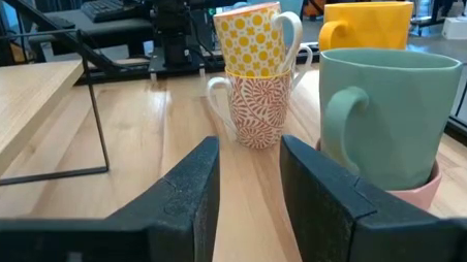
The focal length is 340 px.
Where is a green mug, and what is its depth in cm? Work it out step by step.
Pixel: (387, 89)
Edge pixels: (322, 112), (444, 125)
Span in the image = sqrt((444 - 322)**2 + (125 - 112)**2) = 123 px
Real span ~ 8.2 cm
Depth = focal length * real span / span in the image = 340 * 8.2 / 123 = 22.7 cm
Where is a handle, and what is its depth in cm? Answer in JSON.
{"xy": [351, 98], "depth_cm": 21.7}
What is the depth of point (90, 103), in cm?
63.7
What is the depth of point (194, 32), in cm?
80.0
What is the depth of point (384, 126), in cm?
22.3
